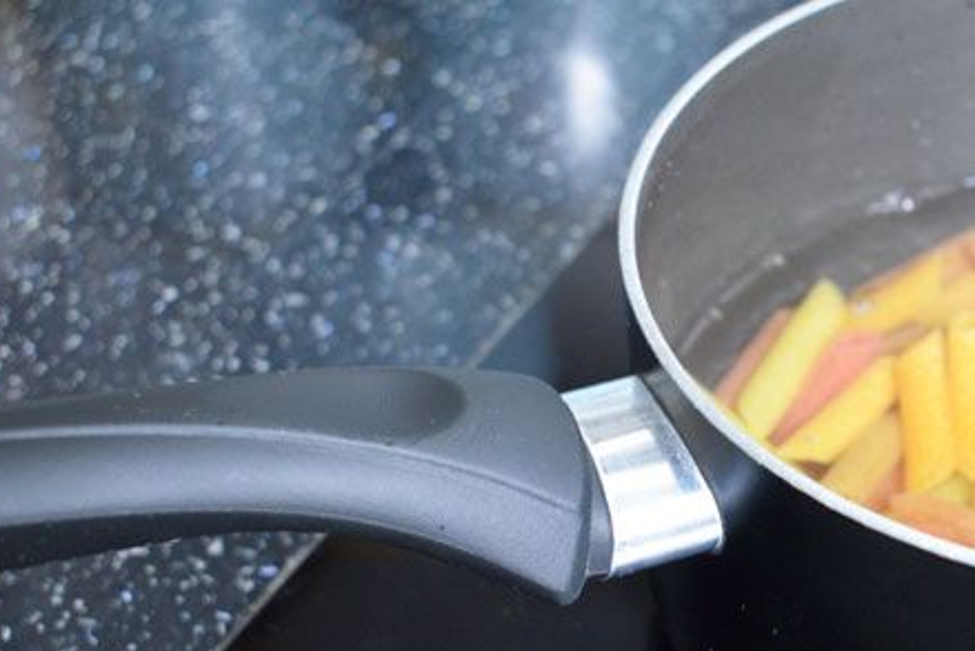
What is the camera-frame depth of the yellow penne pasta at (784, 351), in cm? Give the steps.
Edges: (839, 288), (746, 430)
Real size parallel to the image plane ≈ 3.3 cm
Apparent size = √((839 − 746)² + (430 − 288)²) = 170 px
Focal length ≈ 3360 px
Depth = focal length × real size / apparent size = 3360 × 3.3 / 170 = 65.2 cm
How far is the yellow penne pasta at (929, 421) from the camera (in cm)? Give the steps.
Edges: (919, 339), (931, 489)
Real size parallel to the image plane ≈ 2.8 cm
Apparent size = √((931 − 919)² + (489 − 339)²) = 150 px
Depth = focal length × real size / apparent size = 3360 × 2.8 / 150 = 62.7 cm
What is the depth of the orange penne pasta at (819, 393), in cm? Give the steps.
Edges: (772, 439), (882, 335)
Real size parallel to the image plane ≈ 2.9 cm
Apparent size = √((882 − 772)² + (439 − 335)²) = 151 px
Depth = focal length × real size / apparent size = 3360 × 2.9 / 151 = 64.5 cm
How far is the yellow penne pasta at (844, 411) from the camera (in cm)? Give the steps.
Edges: (783, 459), (895, 359)
Real size parallel to the image plane ≈ 2.8 cm
Apparent size = √((895 − 783)² + (459 − 359)²) = 150 px
Depth = focal length × real size / apparent size = 3360 × 2.8 / 150 = 62.7 cm
